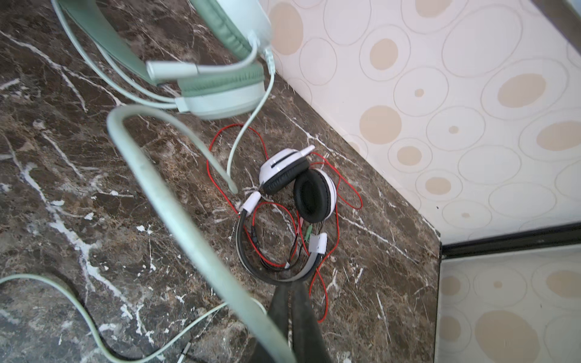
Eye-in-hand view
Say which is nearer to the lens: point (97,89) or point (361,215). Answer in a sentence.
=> Point (97,89) is closest.
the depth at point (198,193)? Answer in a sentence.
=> I'd estimate 356 millimeters.
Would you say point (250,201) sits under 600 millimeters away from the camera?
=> yep
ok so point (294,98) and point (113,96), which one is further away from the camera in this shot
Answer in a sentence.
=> My answer is point (294,98).
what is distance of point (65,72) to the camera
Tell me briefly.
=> About 337 millimeters.
